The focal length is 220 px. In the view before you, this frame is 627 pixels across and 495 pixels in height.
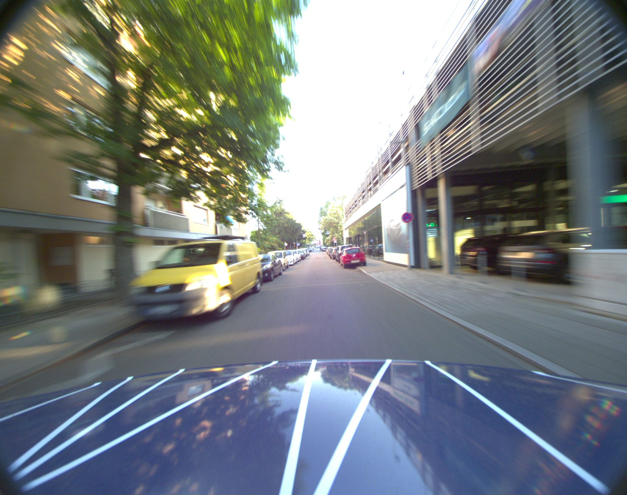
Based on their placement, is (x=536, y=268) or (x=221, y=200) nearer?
(x=536, y=268)

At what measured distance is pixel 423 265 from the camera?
38.8 feet

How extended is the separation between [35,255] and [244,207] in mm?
8463

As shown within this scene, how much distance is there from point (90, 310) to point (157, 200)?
1075 centimetres

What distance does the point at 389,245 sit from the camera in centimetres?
1611

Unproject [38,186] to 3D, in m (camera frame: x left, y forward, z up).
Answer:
(9.66, 7.69, 2.20)

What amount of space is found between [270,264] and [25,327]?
7.85m

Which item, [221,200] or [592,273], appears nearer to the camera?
[592,273]

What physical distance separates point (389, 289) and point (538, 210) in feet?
36.0

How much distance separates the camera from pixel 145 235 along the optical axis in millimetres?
11490

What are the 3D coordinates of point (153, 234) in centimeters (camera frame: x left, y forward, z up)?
(883, 1202, 84)

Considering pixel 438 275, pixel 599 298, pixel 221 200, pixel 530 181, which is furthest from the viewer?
pixel 530 181

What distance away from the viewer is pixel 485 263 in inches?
346

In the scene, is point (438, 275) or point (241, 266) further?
point (438, 275)

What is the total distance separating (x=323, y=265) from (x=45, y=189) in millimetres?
16128

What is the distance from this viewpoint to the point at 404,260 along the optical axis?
43.2 feet

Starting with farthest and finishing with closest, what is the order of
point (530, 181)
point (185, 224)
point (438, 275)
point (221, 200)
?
point (185, 224) > point (530, 181) > point (221, 200) > point (438, 275)

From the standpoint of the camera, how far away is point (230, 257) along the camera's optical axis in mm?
6305

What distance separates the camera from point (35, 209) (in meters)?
7.57

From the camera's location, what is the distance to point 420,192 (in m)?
11.8

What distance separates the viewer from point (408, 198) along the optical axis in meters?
12.2

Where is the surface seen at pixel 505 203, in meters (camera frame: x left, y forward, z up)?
(-20.73, 23.86, 5.07)

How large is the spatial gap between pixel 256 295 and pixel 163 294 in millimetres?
3736
